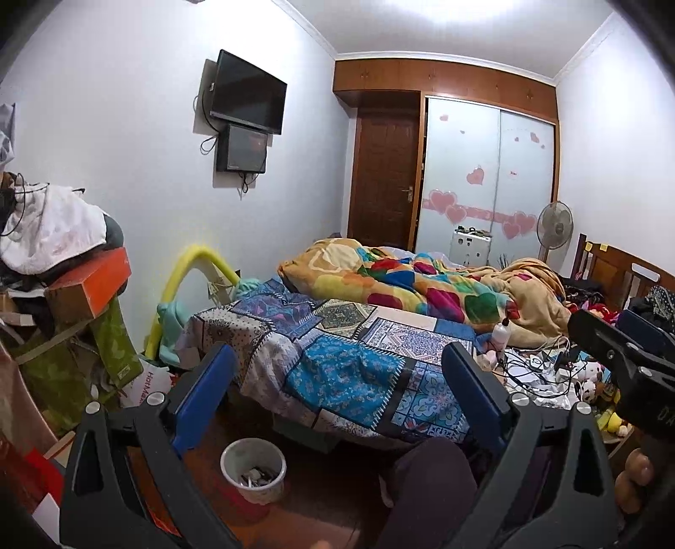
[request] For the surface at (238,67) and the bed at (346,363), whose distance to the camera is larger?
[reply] The surface at (238,67) is further away.
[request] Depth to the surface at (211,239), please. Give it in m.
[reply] Its depth is about 1.411 meters.
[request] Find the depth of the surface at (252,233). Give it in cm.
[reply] It's about 178.3 centimeters away.
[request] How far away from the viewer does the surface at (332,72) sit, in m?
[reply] It's about 2.292 meters away.
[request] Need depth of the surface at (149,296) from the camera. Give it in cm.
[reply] Approximately 103.8 centimeters.
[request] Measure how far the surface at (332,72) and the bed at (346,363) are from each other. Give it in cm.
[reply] Somewhere around 299.6 centimeters.
